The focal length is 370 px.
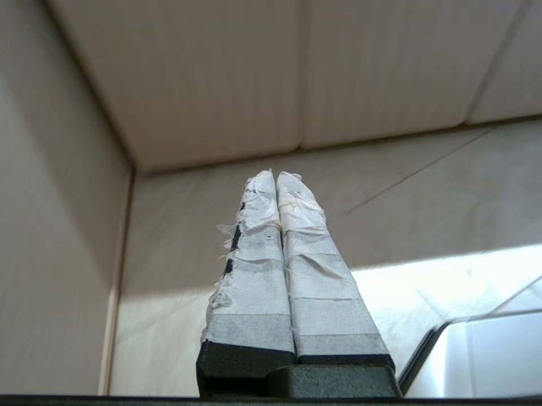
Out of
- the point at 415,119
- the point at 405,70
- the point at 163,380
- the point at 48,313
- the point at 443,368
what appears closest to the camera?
the point at 443,368

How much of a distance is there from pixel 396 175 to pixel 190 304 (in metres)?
0.589

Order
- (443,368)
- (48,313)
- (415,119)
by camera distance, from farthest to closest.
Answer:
1. (415,119)
2. (48,313)
3. (443,368)

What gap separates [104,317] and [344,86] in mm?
696

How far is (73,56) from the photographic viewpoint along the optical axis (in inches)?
26.28

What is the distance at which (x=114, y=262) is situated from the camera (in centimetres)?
79.6

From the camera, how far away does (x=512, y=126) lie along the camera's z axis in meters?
1.016

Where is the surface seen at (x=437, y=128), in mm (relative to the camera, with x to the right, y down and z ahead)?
(424, -190, 972)

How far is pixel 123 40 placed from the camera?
64.0 cm

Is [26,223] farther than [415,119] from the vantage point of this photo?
No

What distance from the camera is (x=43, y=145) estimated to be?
0.571 meters

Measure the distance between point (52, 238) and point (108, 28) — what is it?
0.372 m

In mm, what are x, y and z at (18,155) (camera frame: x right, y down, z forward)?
(-361, -68, 498)

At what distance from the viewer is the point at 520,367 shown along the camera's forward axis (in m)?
0.430

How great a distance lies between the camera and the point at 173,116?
79.6 cm

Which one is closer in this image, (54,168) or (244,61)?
(54,168)

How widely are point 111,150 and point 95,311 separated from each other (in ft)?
1.284

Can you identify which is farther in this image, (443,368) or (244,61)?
(244,61)

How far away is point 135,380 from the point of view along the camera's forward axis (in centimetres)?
68.3

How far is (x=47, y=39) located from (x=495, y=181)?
101.1 cm

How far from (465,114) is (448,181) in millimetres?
175

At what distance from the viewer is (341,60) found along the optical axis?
0.751 m

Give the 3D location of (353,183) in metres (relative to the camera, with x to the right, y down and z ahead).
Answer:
(0.204, -0.048, 0.934)
